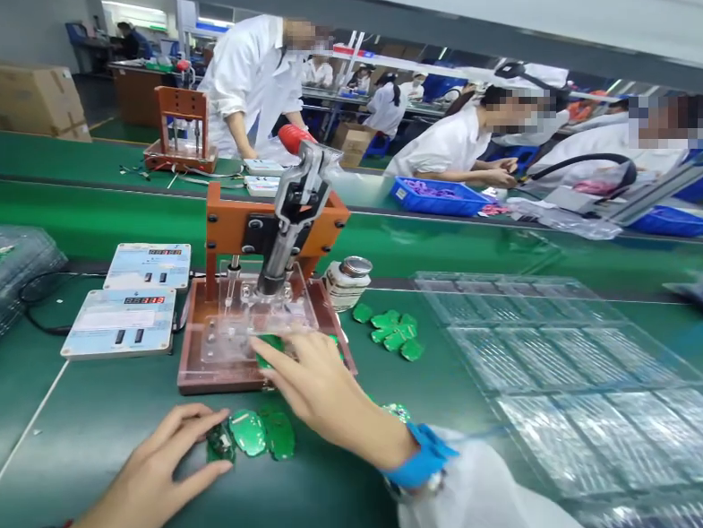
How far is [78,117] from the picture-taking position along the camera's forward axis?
4.688 feet

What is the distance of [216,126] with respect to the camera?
100.3cm

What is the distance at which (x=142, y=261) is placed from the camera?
14.94 inches

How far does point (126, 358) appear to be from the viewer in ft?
0.986

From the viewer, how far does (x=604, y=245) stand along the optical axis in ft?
4.083

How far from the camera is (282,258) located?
0.726 ft

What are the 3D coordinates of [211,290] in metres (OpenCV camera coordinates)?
(-0.155, 0.040, 0.288)

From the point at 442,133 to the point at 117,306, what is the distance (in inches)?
51.13

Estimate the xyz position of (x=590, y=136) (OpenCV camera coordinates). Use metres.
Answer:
(1.024, -0.767, 1.549)

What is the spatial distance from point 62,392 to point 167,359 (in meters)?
0.114

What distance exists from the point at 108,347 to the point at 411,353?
16.24 inches

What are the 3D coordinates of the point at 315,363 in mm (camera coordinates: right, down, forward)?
(-34, 117, 262)

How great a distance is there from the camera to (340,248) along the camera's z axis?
1815 millimetres

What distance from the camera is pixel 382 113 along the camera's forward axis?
338.3 cm

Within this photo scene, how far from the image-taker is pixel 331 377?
257 millimetres

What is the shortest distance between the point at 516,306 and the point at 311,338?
50.7 centimetres

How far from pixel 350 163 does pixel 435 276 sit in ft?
10.796

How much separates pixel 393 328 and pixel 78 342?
0.435 m
